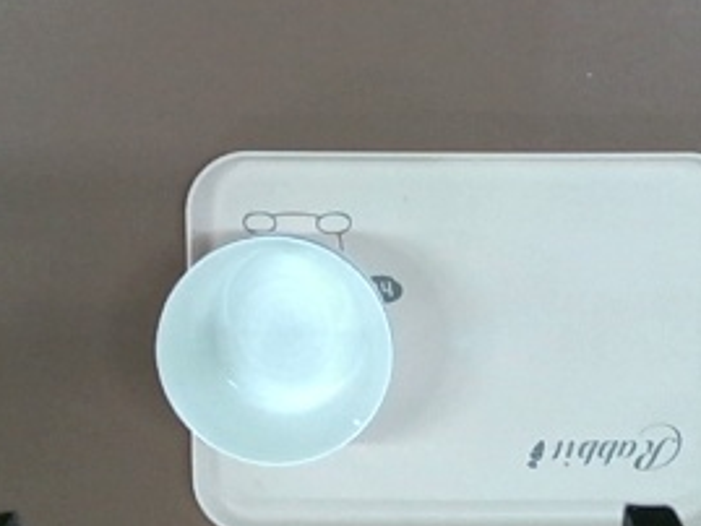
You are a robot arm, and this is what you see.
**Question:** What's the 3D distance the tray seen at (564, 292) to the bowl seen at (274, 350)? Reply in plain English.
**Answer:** Just about 6.4 inches.

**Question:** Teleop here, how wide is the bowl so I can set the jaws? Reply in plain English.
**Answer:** 4.7 inches

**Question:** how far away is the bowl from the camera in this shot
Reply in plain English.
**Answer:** Close to 21.7 inches.

